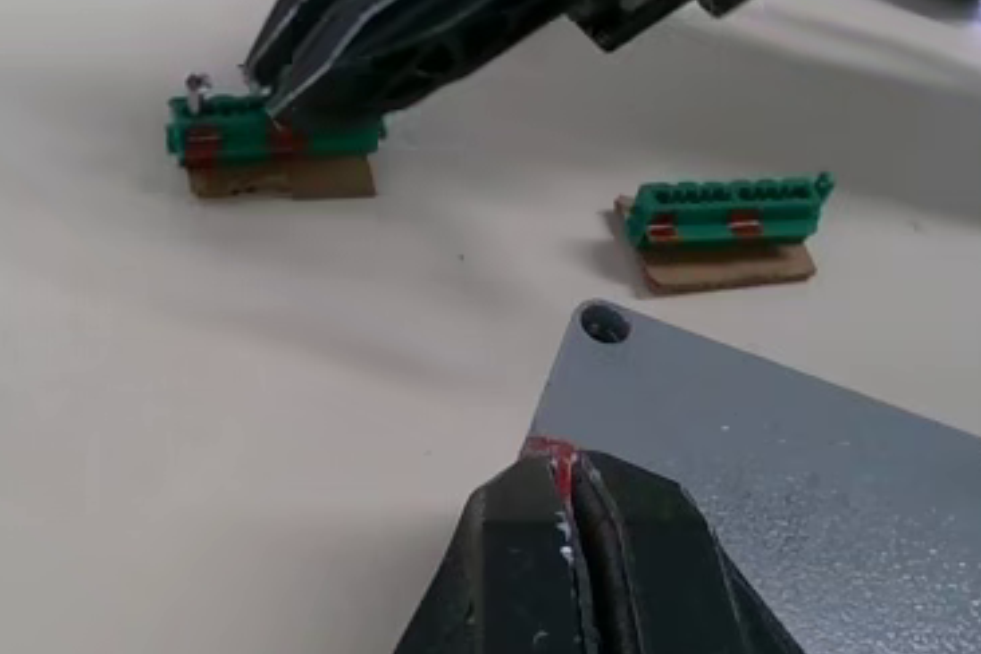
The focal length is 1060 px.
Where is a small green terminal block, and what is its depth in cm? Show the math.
Position in the image: (735, 213)
Edge pixels: (625, 219), (820, 207)
Apparent size = √((820 - 625)² + (219 - 207)²) = 195 px
Physical size ≈ 4.6 cm
Depth = focal length × physical size / apparent size = 1060 × 4.6 / 195 = 25.0 cm
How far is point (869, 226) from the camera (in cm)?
27.4
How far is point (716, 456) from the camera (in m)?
0.138
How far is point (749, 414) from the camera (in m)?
0.143
